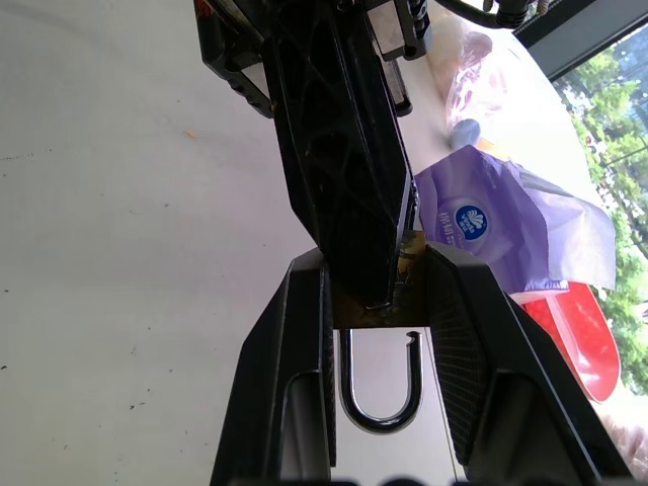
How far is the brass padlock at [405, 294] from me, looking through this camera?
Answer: around 9.1 centimetres
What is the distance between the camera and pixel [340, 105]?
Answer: around 8.9 centimetres
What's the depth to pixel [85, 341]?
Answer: around 14.1 centimetres
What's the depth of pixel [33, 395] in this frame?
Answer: around 12.5 centimetres
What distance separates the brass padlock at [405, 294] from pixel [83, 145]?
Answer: around 15.5 centimetres
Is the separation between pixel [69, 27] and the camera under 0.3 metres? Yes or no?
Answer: yes
